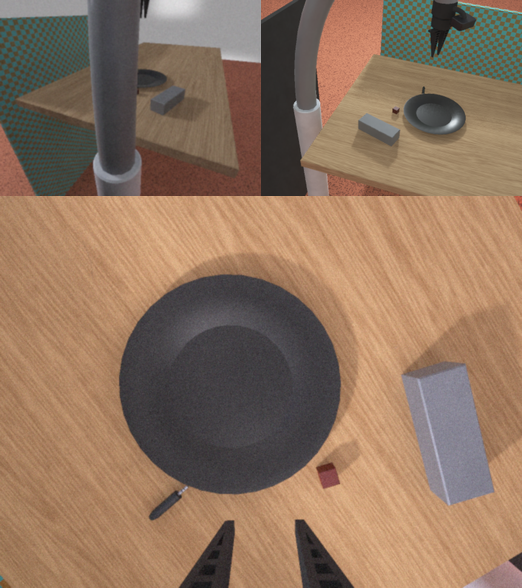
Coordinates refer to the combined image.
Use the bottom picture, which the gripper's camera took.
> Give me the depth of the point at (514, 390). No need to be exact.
Estimated at 370 millimeters.
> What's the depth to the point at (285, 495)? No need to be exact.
The point at (285, 495) sits about 383 millimeters away.
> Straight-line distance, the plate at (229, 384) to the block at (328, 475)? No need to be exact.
The distance is about 137 millimeters.
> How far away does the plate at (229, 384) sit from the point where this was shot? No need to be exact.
Around 361 millimeters.
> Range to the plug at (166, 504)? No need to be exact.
Looks like 372 millimeters.
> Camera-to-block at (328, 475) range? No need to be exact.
The depth is 362 millimeters.
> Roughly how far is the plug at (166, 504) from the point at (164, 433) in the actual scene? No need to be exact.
About 76 millimeters apart.
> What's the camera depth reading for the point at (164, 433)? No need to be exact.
361 millimeters or so.
